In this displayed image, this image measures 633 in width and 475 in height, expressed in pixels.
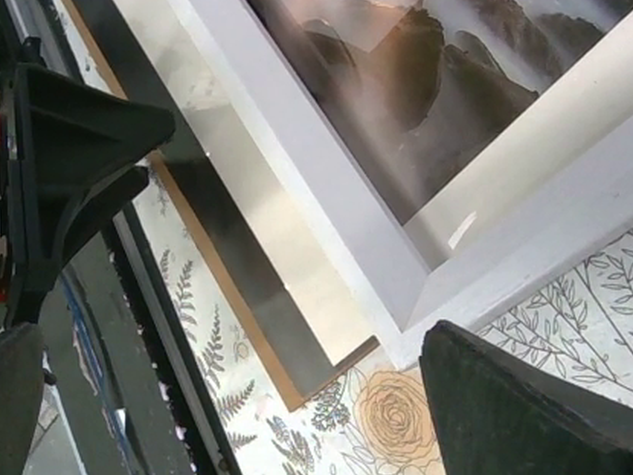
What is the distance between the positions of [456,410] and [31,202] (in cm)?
18.2

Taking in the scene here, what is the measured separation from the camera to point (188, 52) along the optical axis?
1.089 feet

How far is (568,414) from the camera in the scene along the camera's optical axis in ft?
0.308

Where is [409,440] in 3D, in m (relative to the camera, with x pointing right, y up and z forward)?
(0.036, -0.081, 0.268)

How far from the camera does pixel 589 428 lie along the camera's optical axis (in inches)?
3.49

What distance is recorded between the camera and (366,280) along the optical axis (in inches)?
9.34

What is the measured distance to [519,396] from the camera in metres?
0.102

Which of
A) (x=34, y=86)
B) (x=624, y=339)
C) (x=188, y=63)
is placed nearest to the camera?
(x=624, y=339)

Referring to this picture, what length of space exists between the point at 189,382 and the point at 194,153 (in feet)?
0.411

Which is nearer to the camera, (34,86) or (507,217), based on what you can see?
(507,217)

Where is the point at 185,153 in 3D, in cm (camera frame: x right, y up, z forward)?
(-6.9, 4.4, 34.0)

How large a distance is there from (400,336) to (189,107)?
17.3 cm

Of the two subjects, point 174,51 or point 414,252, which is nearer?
point 414,252

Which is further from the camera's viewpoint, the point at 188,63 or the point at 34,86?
the point at 188,63

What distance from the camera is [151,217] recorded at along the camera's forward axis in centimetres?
36.6

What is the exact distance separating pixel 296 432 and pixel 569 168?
0.565 ft

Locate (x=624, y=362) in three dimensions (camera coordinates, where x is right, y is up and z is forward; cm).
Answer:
(9.4, -3.9, 21.4)

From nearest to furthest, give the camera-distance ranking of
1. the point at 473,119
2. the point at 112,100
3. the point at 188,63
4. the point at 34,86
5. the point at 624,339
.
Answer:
the point at 624,339 → the point at 473,119 → the point at 34,86 → the point at 112,100 → the point at 188,63

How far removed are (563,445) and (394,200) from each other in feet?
0.584

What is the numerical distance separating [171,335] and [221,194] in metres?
0.093

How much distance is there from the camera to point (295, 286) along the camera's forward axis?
29.9cm

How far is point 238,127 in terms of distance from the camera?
0.314 metres

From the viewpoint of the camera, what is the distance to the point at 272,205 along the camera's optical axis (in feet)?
0.996
